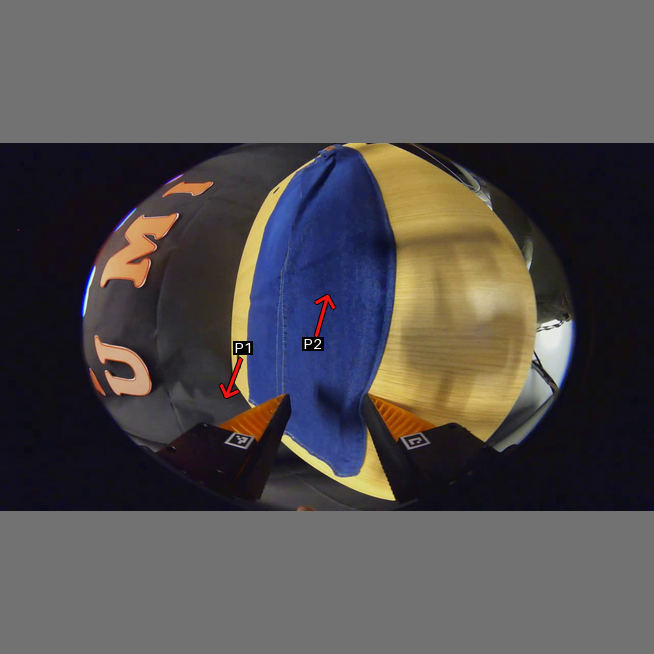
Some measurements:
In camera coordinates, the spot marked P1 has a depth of 61.9 cm.
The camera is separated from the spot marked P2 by 18.5 cm.
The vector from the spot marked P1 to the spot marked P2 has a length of 76.6 cm.
